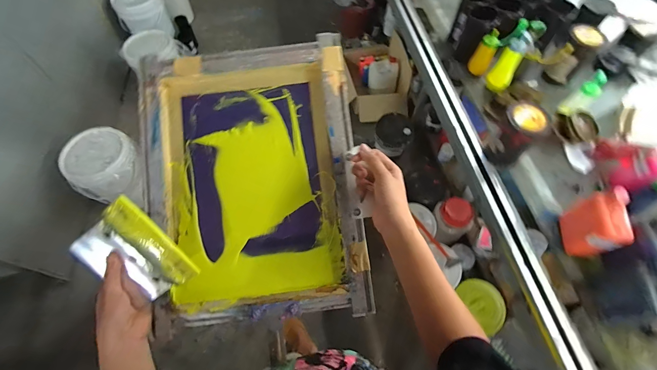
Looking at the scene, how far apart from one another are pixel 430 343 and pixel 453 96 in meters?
0.880

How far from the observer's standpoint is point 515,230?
2.517 ft

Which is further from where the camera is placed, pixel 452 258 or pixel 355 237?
pixel 452 258

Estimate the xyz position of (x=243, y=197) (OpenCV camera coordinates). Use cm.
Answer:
(-15.6, 2.4, 55.1)

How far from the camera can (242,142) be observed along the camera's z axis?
1.845 ft

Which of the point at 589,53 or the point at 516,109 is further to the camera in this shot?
the point at 589,53

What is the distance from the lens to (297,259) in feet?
1.743

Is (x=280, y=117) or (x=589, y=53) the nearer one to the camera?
(x=280, y=117)

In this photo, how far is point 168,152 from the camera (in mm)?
563

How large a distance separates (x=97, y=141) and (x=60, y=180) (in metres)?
0.295

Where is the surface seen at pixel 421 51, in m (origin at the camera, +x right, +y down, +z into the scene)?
(0.363, -0.518, 1.167)

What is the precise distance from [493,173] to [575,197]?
24.0 cm

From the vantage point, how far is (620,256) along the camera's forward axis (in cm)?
68.7

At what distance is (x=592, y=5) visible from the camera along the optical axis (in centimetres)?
108.8

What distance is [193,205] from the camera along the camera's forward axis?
560mm

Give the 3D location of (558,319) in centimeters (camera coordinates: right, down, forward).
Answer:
(51.2, 30.0, 66.7)

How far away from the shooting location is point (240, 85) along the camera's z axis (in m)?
0.573

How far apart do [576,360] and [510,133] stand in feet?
1.795

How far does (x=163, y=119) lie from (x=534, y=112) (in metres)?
0.889

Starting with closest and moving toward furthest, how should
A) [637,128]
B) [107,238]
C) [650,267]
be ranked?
[107,238], [650,267], [637,128]

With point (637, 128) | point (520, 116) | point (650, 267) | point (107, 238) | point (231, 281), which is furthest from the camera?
point (637, 128)

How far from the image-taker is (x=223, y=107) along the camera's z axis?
0.578 metres

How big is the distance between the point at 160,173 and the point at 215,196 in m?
0.103
